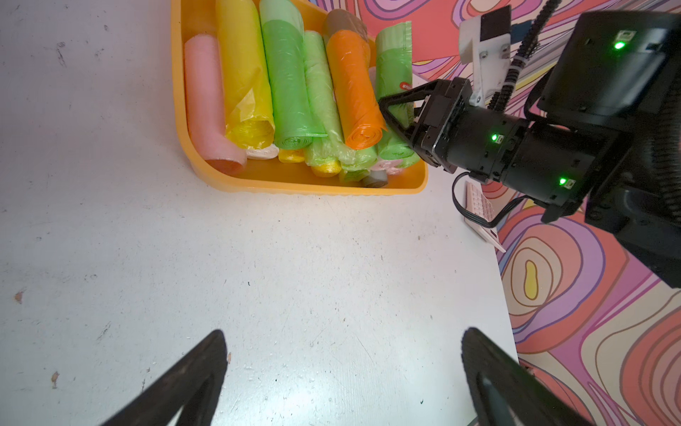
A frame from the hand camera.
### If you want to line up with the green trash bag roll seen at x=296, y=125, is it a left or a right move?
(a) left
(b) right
a

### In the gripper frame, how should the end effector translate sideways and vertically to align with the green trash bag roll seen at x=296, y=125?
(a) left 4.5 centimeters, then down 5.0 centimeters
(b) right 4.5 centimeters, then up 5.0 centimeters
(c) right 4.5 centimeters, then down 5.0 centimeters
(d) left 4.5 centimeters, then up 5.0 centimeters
d

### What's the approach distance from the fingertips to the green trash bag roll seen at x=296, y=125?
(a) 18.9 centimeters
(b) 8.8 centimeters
a

